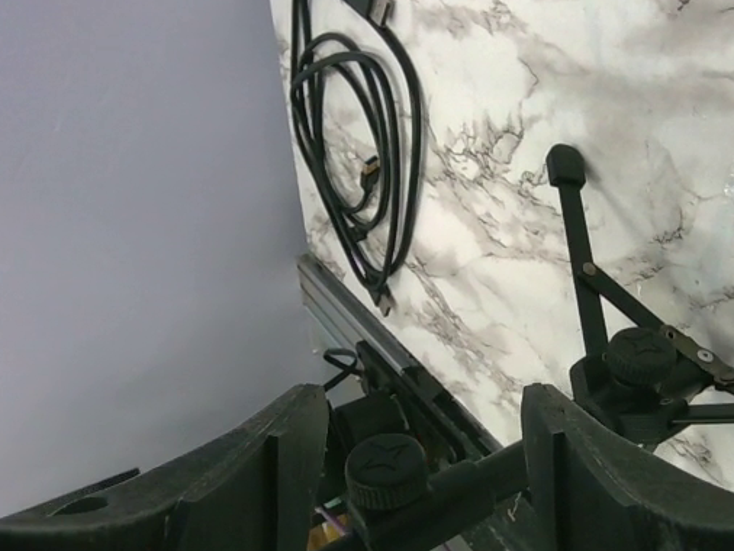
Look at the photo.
In which direction, right or left, would the black metal tripod stand seen at (636,379) travel across the frame if it were brought toward the middle?
Answer: left
If this photo were printed mirror-reversed across a two-page spread, which page would the black metal tripod stand seen at (636,379) be on, right or left?
Answer: left
